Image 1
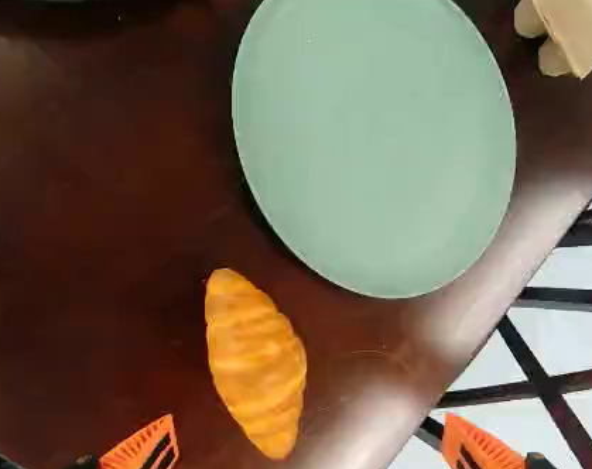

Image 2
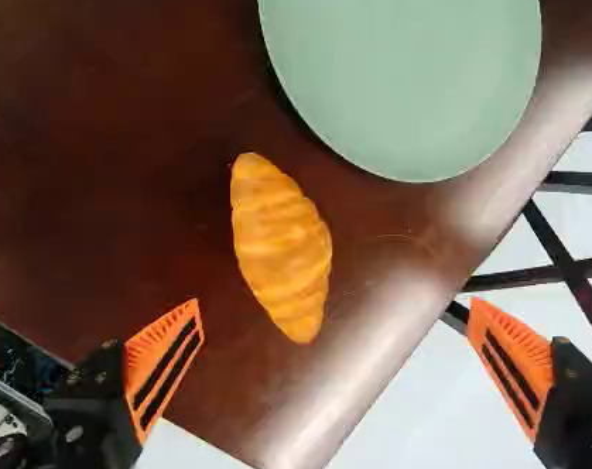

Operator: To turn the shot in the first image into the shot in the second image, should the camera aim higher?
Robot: no
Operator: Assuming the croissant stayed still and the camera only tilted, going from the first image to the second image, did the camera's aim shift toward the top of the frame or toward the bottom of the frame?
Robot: toward the bottom of the frame
